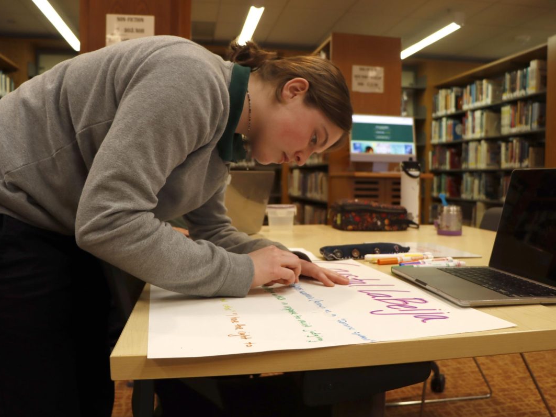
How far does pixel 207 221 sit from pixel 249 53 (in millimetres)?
397

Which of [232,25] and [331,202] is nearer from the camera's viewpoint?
[331,202]

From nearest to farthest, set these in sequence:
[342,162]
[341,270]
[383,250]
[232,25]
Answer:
[341,270] → [383,250] → [342,162] → [232,25]

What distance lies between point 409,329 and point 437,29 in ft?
19.9

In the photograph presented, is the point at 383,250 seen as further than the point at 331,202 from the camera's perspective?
No

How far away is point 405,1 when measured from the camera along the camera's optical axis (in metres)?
5.11

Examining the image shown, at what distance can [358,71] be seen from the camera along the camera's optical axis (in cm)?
339

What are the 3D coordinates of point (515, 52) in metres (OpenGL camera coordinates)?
(3.52, 2.31, -6.83)

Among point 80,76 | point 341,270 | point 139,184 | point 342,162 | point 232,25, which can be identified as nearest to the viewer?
point 139,184

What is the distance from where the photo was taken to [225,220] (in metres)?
1.12

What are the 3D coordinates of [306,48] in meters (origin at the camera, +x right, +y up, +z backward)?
(0.41, 2.34, -6.82)

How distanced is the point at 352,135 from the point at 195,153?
229 cm

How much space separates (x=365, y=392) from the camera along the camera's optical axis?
1.79 feet

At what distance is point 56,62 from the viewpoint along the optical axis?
644 centimetres

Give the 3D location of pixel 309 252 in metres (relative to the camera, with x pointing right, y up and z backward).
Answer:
(0.09, -0.12, -1.28)

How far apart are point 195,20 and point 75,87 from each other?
5.45 m

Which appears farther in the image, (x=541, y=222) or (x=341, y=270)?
(x=341, y=270)

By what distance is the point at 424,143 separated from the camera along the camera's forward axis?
6.73 meters

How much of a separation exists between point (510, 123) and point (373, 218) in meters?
3.74

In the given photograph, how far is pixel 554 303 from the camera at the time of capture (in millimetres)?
720

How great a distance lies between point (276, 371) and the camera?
523 mm

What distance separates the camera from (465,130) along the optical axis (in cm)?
566

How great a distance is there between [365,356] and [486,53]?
293 inches
